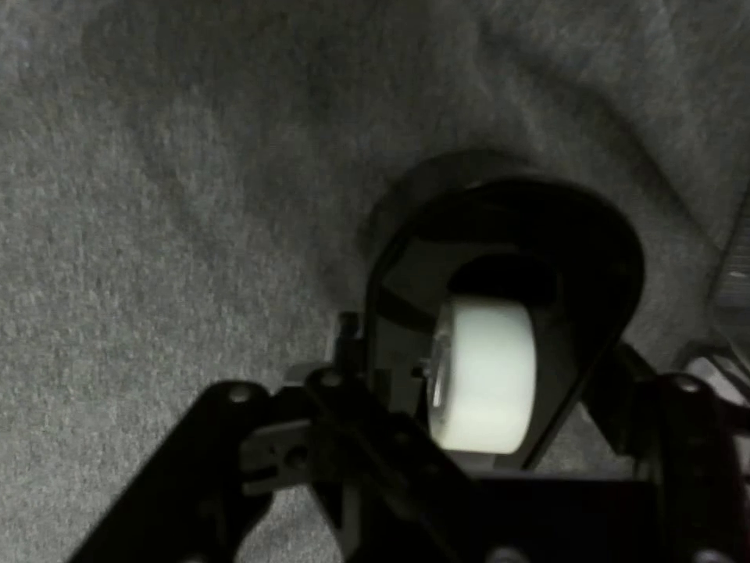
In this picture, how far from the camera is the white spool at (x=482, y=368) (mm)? 138
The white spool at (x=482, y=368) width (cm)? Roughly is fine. 3
